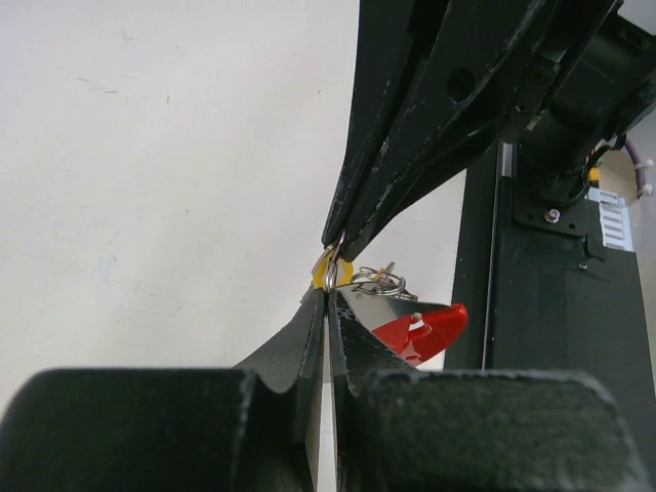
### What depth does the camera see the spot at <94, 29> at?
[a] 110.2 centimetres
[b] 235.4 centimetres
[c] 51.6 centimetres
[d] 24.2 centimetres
c

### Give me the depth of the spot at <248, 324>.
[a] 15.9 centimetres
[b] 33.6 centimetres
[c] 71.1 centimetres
b

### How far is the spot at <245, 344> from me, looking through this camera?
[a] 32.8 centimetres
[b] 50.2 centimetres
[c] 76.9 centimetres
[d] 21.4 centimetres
a

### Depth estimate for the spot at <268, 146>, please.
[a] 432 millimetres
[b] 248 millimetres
a

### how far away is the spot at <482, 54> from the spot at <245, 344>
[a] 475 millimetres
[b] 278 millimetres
b

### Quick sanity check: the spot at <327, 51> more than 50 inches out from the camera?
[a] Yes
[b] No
b

